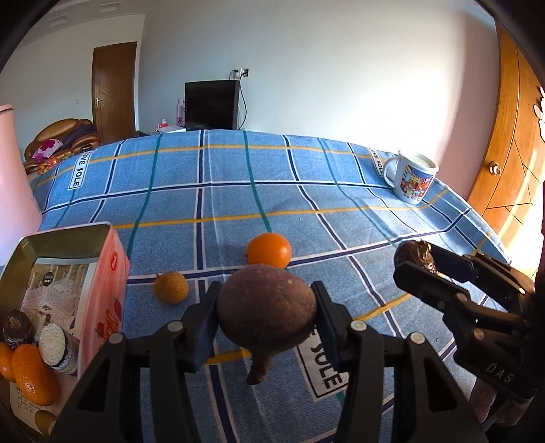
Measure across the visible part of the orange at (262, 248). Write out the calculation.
Actual size: about 4.0 cm
Endpoints: (246, 246), (291, 252)
Size in pixels = sqrt((291 - 246)^2 + (252 - 246)^2) = 45 px
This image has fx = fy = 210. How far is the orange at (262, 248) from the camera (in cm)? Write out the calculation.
Distance = focal length * actual size / size in pixels = 210 * 4.0 / 45 = 18.7 cm
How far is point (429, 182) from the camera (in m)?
0.326
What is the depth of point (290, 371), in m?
0.120
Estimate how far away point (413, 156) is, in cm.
34.8
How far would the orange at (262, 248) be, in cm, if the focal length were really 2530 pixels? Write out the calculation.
Distance = focal length * actual size / size in pixels = 2530 * 4.0 / 45 = 224.9 cm
